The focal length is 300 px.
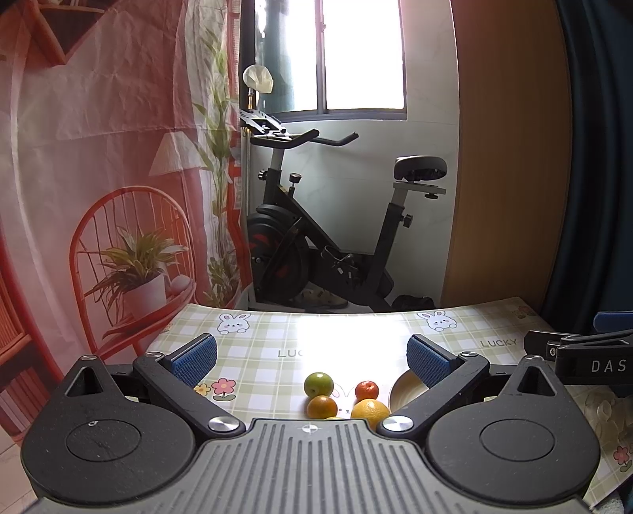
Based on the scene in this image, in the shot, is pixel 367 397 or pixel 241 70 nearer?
pixel 367 397

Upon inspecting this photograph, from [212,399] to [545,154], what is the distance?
87.3 centimetres

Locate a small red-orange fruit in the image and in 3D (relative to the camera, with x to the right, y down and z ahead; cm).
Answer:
(366, 390), at (8.1, 18.4, 40.3)

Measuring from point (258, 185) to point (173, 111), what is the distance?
3.072ft

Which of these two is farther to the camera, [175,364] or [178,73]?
[178,73]

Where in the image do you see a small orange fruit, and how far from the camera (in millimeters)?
(322, 407), 367 millimeters

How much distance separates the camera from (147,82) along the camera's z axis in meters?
0.593

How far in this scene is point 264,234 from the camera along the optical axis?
1.402 m

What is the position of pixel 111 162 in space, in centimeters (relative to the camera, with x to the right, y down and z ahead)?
(-46.6, -23.8, 54.1)

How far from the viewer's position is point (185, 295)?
31.70 inches

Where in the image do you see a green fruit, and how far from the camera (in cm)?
(318, 384), 40.8 cm

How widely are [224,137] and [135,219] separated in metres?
0.538

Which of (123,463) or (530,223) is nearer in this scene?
(123,463)

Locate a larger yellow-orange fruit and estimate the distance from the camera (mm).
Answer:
(370,411), 341 mm

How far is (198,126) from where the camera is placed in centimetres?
82.0

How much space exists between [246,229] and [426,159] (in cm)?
83.6

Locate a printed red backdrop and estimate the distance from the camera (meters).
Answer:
[98, 158], 0.504 meters

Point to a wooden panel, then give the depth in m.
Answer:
[510,158], 0.562 m

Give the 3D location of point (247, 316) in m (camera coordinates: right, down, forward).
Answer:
(-0.145, 0.115, 0.651)

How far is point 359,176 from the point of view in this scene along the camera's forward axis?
1388mm

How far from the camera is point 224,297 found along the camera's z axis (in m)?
1.130

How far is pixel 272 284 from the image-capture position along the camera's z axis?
148.8 centimetres

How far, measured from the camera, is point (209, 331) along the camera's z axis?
59.2 cm
